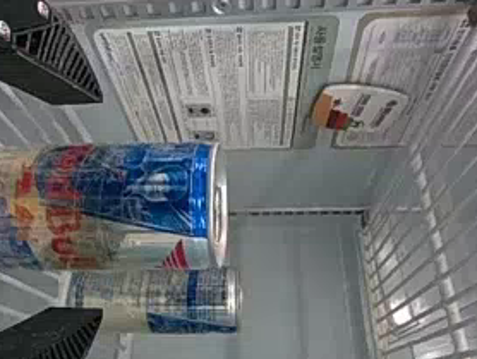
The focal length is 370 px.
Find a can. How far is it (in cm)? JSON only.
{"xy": [158, 301], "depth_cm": 27.5}
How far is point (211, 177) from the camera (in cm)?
13.4
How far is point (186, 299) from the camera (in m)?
0.27
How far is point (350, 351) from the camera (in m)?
0.42
